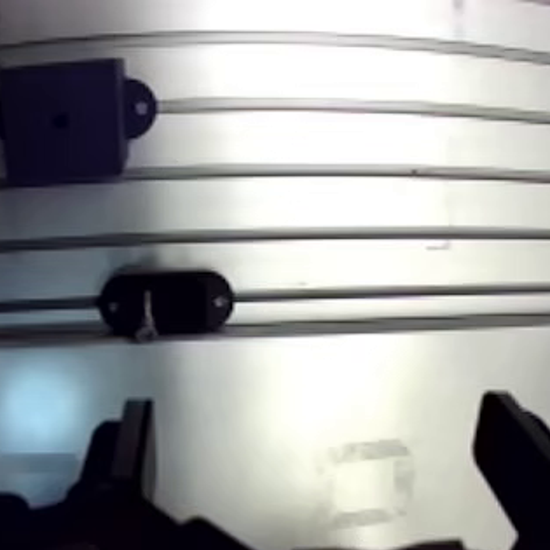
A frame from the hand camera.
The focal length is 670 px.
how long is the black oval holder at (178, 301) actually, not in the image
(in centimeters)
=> Around 10.6 centimeters, longest side.
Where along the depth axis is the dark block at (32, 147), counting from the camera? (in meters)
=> 0.402 meters, roughly.
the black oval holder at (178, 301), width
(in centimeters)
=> Maybe 5.1 centimeters.
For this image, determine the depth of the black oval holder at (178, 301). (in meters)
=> That's 0.514 meters.
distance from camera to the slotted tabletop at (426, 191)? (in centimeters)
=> It's 49.6 centimeters away.
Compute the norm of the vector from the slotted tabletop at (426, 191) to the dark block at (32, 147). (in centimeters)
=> That's roughly 29.9 centimeters.
